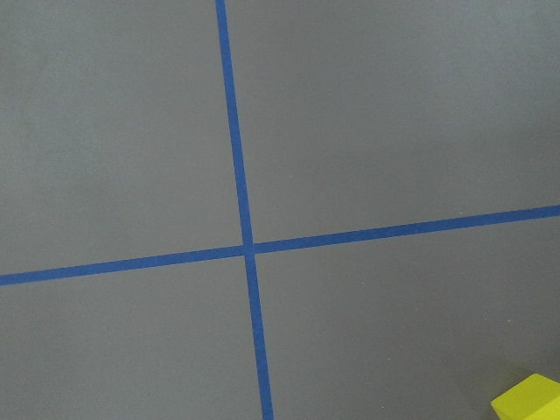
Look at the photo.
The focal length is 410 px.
Are the camera and pixel 317,361 separated by more than 200 mm? yes
Pixel 317,361 from pixel 549,284, distance? Use mm. 223
Please report the distance between the lens and pixel 553,206. Use mm. 378
Depth of pixel 549,284 from the viewer? Use mm. 369
How far is it from pixel 238,383 over to pixel 112,287? Use mm. 150
